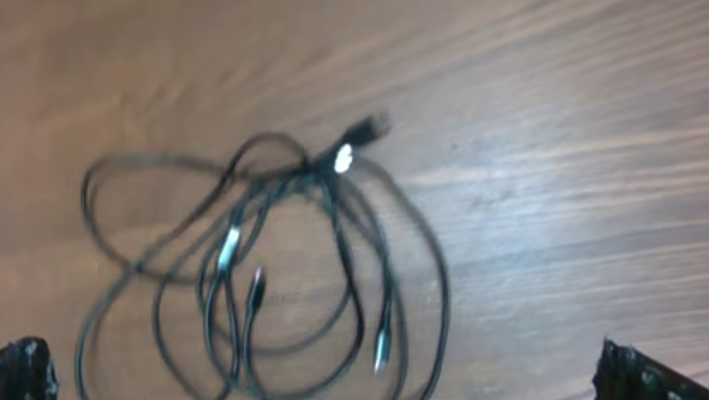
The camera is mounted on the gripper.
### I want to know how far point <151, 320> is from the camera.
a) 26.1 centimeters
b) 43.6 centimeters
b

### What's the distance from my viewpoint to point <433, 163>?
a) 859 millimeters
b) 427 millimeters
b

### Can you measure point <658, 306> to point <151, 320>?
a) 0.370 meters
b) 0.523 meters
a

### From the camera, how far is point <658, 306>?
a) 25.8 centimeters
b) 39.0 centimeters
b

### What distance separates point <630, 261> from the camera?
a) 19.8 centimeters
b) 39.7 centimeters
b

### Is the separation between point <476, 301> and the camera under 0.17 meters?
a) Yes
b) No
b

